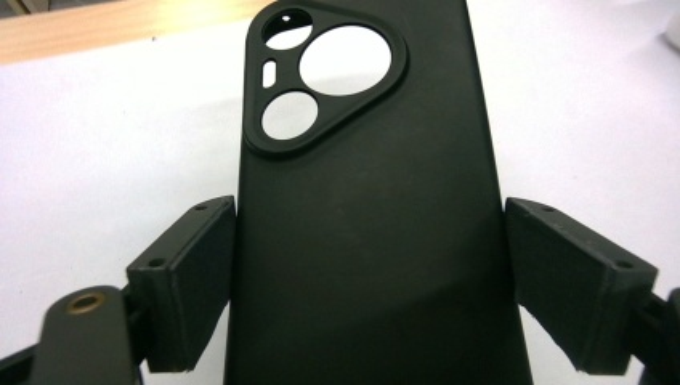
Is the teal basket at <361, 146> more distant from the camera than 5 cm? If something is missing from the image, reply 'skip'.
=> skip
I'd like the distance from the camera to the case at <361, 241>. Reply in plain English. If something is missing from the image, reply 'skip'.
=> Roughly 8.7 cm from the viewpoint.
